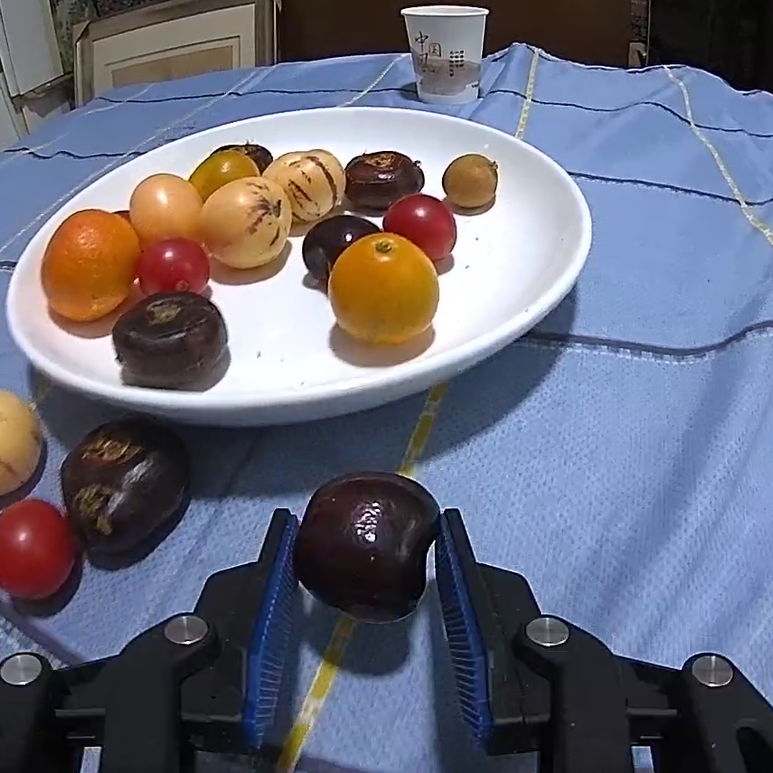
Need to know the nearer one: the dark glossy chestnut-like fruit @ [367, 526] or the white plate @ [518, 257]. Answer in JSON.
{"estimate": "dark glossy chestnut-like fruit"}
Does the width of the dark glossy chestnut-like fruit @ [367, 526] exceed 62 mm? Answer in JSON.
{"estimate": false}
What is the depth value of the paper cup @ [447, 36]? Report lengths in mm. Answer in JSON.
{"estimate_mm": 380}
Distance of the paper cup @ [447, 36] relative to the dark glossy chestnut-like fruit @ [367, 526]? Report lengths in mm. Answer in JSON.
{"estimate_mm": 415}
